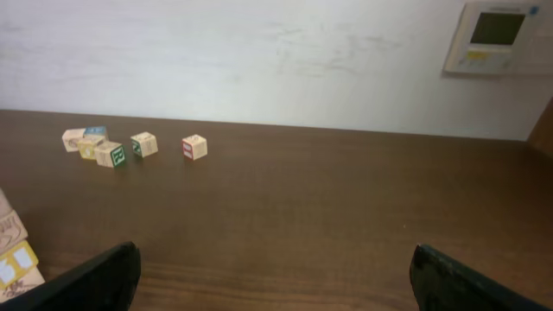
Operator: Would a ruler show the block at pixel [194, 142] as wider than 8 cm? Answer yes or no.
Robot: No.
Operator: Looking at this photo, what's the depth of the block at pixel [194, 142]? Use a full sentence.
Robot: The distance between the lens and the block at pixel [194, 142] is 47.2 cm.
